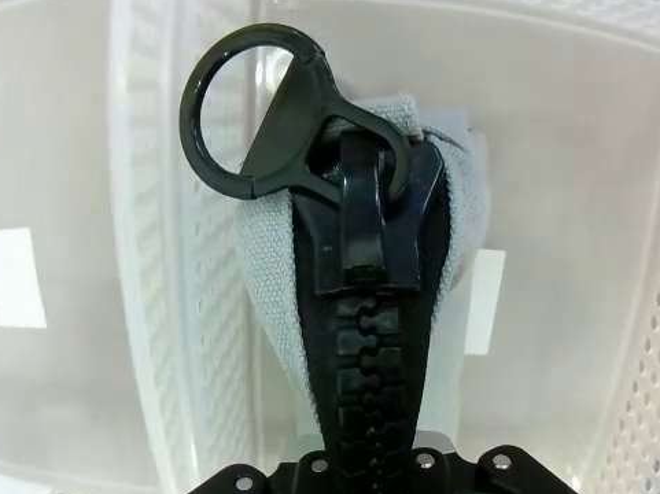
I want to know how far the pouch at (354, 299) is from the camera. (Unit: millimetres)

96 millimetres.

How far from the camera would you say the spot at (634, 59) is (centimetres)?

18.0 centimetres.

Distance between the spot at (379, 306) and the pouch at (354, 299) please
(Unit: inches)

0.2 inches.

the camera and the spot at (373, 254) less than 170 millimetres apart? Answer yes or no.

Yes.

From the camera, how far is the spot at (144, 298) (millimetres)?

134 millimetres.

